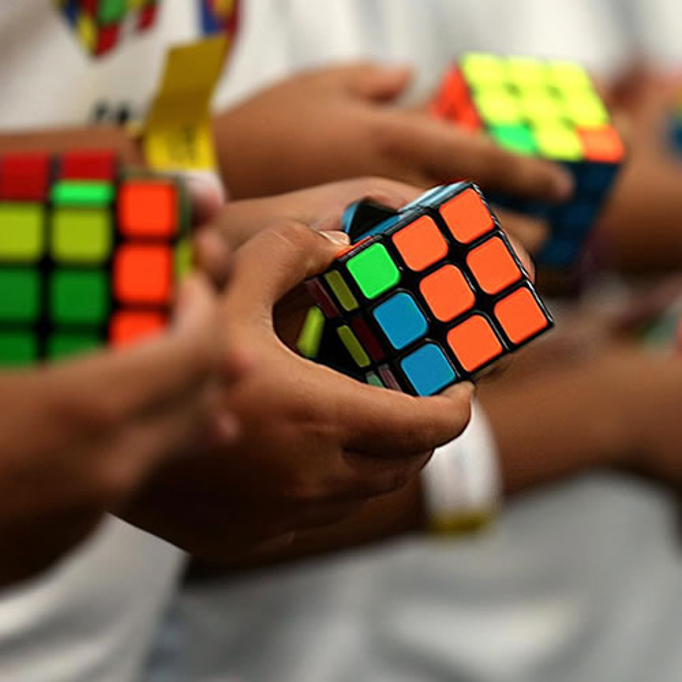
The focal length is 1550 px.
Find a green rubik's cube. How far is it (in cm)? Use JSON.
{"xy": [422, 295], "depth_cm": 53.0}
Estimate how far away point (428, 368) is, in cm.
53.2
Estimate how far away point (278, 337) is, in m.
0.511
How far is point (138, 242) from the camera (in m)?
0.476
